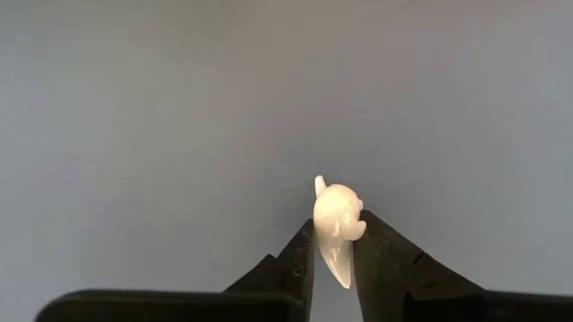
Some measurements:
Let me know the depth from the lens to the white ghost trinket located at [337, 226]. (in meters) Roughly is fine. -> 0.10m
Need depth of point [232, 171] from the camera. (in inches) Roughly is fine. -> 4in
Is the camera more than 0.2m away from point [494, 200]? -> no
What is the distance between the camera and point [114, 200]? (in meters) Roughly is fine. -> 0.11m
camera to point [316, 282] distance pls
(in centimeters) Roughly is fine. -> 11cm
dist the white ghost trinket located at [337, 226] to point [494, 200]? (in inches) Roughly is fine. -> 2in
